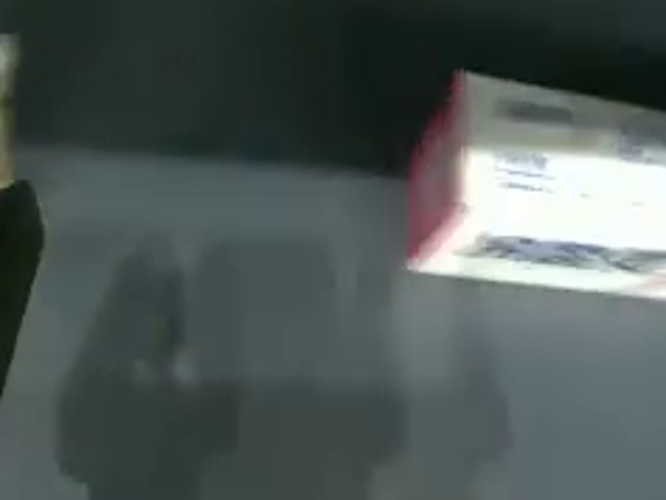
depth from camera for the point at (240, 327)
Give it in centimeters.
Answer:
28 centimeters
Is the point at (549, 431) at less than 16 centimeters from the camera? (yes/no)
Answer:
no
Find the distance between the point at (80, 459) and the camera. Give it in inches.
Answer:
10 inches
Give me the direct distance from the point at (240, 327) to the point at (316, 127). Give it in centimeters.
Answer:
8 centimeters
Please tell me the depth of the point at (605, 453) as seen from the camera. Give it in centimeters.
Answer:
29 centimeters
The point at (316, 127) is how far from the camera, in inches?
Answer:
13 inches
